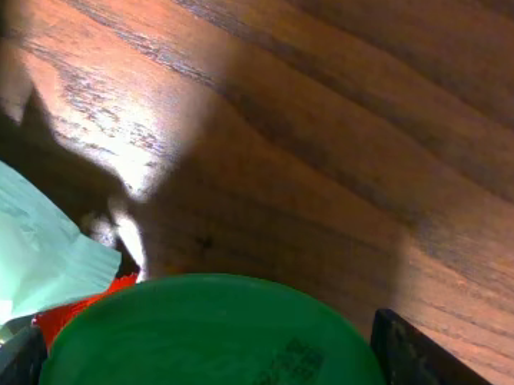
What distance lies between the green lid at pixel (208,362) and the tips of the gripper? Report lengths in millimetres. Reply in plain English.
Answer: The distance from the fingertips to the green lid at pixel (208,362) is 12 millimetres.
